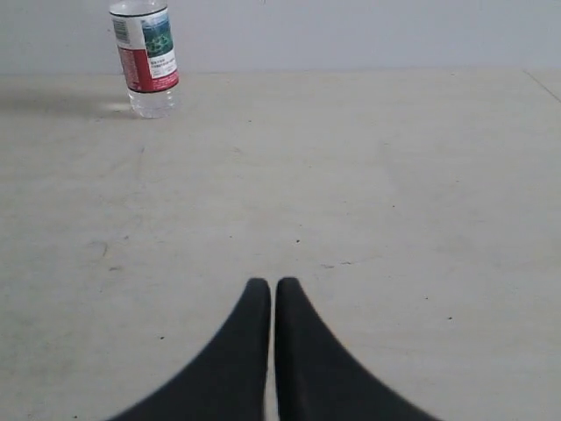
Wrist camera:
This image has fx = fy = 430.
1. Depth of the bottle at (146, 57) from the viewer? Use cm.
The camera is 50.9 centimeters from the bottle at (146, 57).
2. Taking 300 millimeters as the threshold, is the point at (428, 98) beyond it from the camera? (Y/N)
Y.
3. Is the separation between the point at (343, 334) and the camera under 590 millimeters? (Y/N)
Y.
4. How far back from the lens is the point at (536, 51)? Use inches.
I'd say 25.4 inches.
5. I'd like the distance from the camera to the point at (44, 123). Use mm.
About 557 millimeters.
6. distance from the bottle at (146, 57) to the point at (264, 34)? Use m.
Approximately 0.195 meters.
